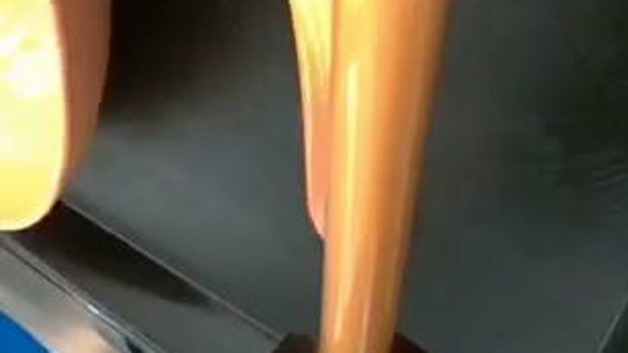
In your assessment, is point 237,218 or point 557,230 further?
point 237,218

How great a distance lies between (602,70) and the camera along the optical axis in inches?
3.70

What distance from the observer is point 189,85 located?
0.151m

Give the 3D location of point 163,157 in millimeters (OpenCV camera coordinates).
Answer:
(-40, -5, 177)

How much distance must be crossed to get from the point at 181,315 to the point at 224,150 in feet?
0.244

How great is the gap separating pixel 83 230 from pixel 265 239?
0.095 m

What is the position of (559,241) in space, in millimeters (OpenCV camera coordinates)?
(41, 11, 114)

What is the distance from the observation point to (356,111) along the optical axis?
0.061m

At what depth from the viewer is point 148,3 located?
14.4 centimetres

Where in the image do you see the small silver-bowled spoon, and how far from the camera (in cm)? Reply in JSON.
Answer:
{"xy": [364, 181], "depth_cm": 6.4}

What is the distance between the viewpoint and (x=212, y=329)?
20.4 cm

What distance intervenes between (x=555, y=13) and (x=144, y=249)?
161 millimetres

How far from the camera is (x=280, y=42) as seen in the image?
0.127 meters

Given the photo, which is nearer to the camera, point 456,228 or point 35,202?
point 456,228

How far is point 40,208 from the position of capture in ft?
0.505

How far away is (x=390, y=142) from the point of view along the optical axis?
0.062 m

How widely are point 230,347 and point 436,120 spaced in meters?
0.113

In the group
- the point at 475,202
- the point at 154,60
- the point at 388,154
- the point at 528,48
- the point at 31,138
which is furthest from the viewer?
the point at 31,138
